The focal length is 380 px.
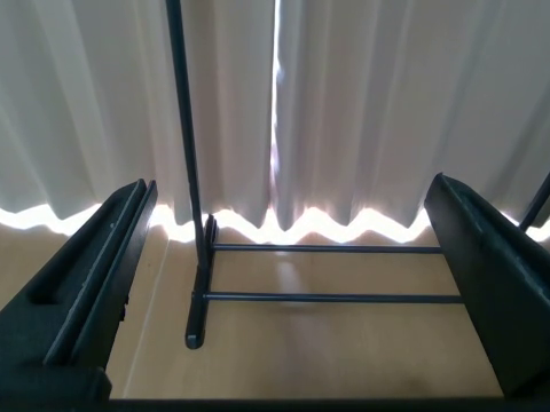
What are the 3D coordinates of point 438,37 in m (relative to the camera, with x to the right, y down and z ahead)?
(0.346, -0.360, 0.809)

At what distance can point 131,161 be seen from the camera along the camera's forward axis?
3.335 feet

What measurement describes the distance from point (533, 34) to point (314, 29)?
1.507 ft

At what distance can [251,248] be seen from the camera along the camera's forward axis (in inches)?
42.37

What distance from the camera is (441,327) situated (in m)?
0.912

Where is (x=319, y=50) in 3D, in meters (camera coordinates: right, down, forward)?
(0.096, -0.343, 0.834)

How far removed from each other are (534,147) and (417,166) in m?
0.289

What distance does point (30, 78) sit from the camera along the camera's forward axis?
0.862m

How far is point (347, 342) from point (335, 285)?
0.530ft

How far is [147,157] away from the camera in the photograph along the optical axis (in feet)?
3.353

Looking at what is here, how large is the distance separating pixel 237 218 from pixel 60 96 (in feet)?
1.856

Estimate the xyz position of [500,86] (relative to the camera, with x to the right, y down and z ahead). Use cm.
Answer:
(51.8, -27.6, 88.1)

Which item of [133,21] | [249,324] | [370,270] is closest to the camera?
[133,21]

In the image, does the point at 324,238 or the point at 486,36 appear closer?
the point at 486,36

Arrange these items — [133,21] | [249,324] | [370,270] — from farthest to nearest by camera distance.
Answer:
1. [370,270]
2. [249,324]
3. [133,21]

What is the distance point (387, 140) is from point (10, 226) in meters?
1.159

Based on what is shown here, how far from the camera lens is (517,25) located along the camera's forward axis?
795 millimetres

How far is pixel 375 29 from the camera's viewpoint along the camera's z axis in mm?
788

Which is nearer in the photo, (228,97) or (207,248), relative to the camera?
(228,97)

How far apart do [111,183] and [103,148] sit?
0.123 metres

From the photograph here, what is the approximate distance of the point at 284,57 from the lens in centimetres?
80.9

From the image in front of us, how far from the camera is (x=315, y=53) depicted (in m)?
0.836
